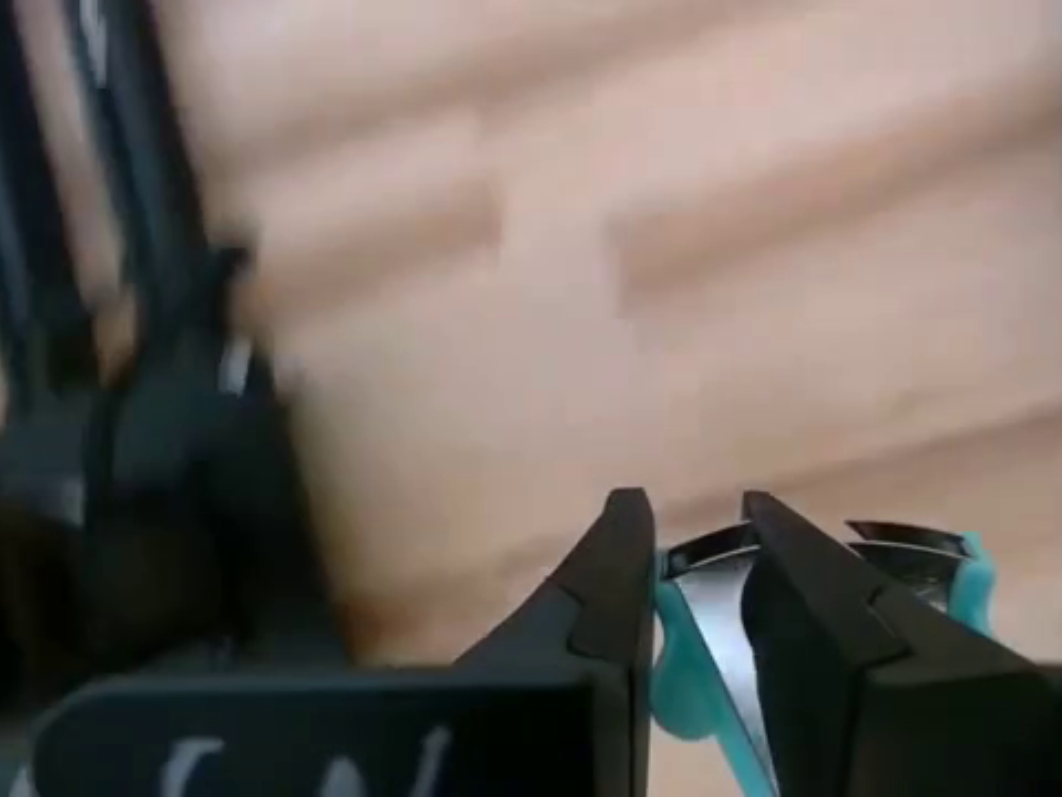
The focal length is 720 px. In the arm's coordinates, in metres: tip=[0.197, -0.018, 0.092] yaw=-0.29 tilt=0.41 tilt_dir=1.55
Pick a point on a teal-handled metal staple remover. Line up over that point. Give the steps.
Teal-handled metal staple remover: at (682, 643)
Spot straight below the gripper: (700, 530)
Error right in the picture ≈ -0.002 m
Error up in the picture ≈ -0.013 m
Picture right, in the arm's axes = (cos(yaw), sin(yaw)) = (cos(-0.29), sin(-0.29)) = (0.958, -0.286)
Picture up, in the arm's axes = (-sin(yaw), cos(yaw)) = (0.286, 0.958)
Move = error right × picture right + error up × picture up = -0.002 × (0.958, -0.286) + (-0.013) × (0.286, 0.958) = (-0.006, -0.012) m
Goal = tip + move = (0.197, -0.018) + (-0.006, -0.012) = (0.191, -0.030) m
Length of the move = √((-0.006)² + (-0.012)²) = 0.013 m
Lined up to begin with (within 0.02 m)? 0.013 < 0.02, so yes
